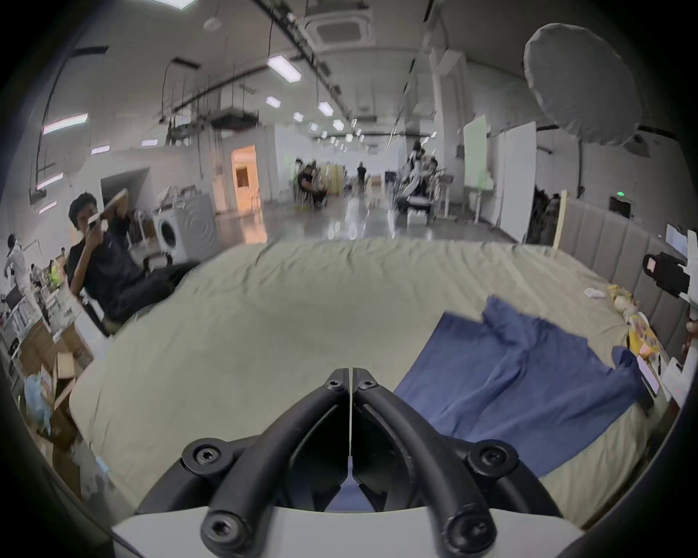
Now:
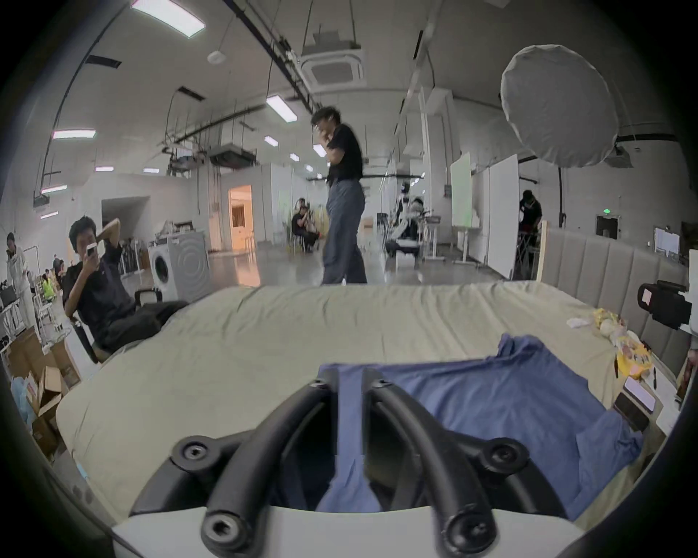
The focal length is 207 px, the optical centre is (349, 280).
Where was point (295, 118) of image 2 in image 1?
[298, 78]
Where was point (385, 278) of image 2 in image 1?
[395, 235]
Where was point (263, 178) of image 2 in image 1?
[266, 139]
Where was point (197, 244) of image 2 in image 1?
[202, 207]
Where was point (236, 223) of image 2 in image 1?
[240, 184]
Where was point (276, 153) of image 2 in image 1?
[279, 113]
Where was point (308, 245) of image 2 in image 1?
[316, 202]
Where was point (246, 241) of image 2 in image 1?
[251, 201]
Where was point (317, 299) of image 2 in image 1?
[339, 250]
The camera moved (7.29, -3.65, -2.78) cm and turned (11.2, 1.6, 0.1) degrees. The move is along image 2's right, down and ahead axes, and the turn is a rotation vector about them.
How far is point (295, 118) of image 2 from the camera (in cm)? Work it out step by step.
Match in image 1: (298, 78)
Lens distortion: too large to triangulate
Estimated depth: about 381.9 cm
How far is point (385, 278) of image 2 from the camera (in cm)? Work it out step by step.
Match in image 1: (395, 235)
Lens distortion: small
Corrected for the turn = (395, 235) rotated by (-11.2, -1.6, -0.1) degrees = (388, 276)
Shift in x = 388 - 385 = 3 px, too small to triangulate
Estimated depth: about 298.6 cm
